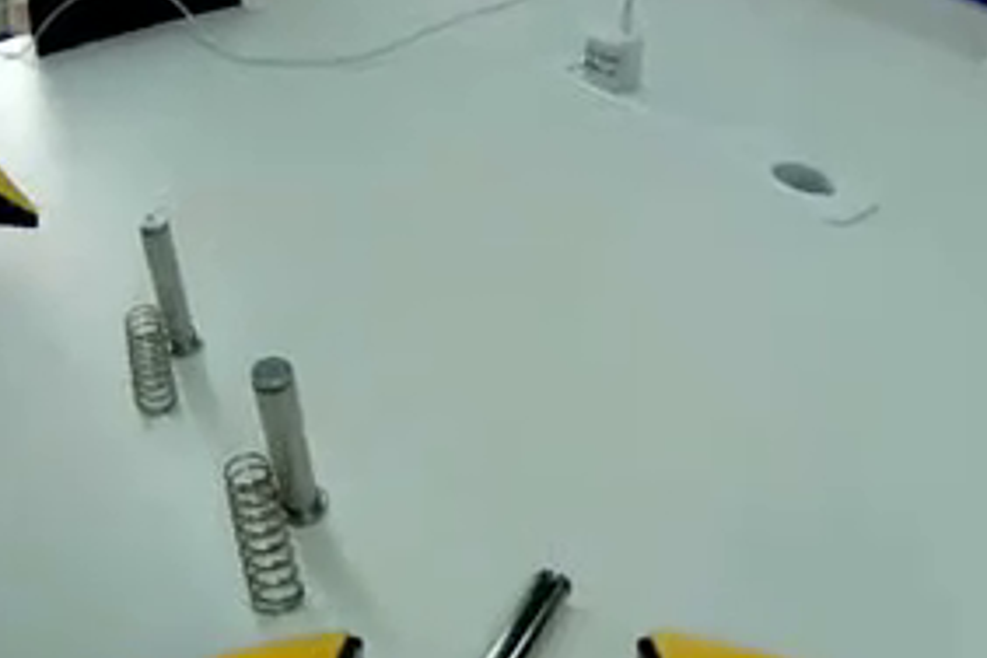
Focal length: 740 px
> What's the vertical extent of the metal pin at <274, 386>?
58 millimetres
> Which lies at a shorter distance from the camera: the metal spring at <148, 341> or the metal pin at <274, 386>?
the metal pin
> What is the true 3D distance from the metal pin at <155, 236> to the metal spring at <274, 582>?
128 millimetres
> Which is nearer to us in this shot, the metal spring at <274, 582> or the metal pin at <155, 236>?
the metal spring
